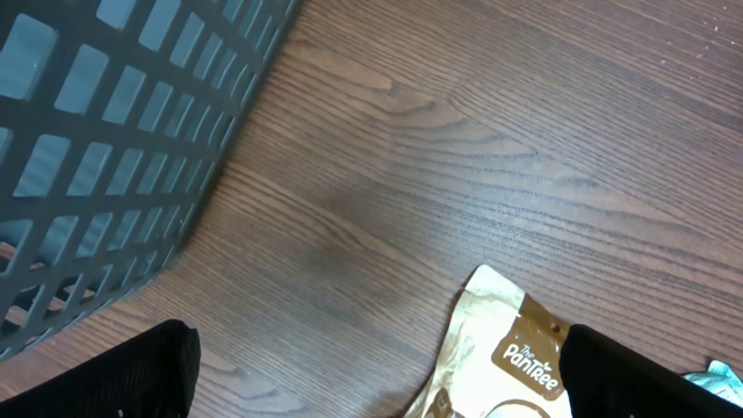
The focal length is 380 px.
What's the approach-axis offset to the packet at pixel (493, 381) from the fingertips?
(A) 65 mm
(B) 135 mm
B
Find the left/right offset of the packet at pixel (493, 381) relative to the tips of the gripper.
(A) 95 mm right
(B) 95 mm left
A
